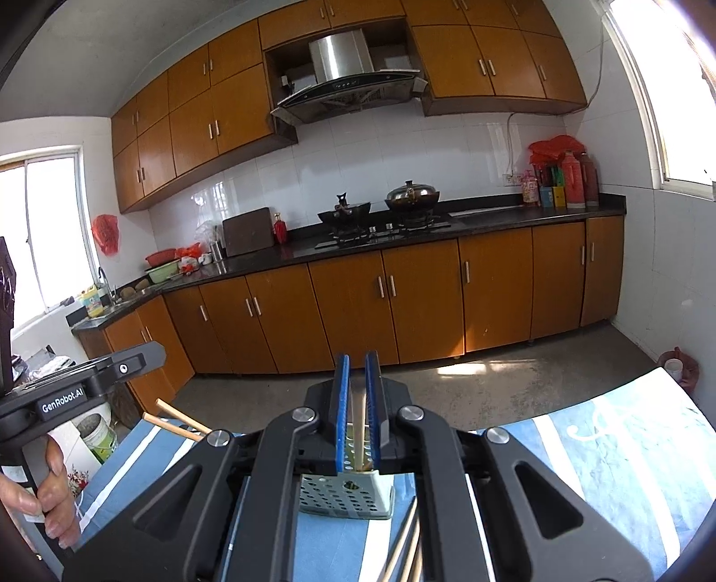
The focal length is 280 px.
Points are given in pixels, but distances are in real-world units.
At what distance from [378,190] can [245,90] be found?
1.124 metres

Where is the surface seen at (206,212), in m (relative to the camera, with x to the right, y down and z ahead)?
(-1.248, -0.646, 1.970)

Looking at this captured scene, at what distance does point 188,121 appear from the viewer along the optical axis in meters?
1.359

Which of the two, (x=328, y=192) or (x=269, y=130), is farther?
(x=328, y=192)

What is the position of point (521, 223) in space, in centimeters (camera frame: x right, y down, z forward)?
(81.6, -33.8, 117.9)

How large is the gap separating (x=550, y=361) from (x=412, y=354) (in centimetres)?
81.8

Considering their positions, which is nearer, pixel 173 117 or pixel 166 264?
pixel 173 117

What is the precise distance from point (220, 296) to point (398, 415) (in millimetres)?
1670

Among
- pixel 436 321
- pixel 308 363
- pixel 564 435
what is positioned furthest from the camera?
pixel 308 363

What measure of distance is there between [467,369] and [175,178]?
2265 millimetres

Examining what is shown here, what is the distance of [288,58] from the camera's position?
52.33 inches

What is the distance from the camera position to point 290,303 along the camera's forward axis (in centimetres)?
148.0

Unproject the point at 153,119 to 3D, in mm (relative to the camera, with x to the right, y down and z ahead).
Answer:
(-1550, -1300, 1356)

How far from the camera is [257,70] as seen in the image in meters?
1.208

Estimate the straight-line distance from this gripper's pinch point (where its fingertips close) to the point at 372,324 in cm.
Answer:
134.8

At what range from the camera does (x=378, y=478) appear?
0.229 m

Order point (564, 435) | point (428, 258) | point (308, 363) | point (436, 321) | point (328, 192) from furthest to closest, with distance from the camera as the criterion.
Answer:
point (328, 192), point (308, 363), point (436, 321), point (428, 258), point (564, 435)

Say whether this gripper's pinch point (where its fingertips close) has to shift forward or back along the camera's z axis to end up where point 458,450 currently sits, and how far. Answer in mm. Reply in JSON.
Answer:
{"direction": "back", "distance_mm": 61}

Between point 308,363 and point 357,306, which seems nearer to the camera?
point 357,306

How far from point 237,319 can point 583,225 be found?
2088mm

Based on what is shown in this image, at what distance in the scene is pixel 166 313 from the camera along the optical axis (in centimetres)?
161.4

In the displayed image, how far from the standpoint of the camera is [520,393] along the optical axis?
1.125m

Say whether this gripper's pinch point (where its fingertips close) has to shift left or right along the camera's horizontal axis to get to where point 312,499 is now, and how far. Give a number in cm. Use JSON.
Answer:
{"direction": "left", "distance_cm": 5.8}

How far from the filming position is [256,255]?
5.713 ft

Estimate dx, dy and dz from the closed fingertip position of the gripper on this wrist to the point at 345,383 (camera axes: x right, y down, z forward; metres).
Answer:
(-0.006, -0.002, -0.031)

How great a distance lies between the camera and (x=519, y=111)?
137.7 cm

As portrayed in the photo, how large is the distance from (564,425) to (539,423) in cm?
4.7
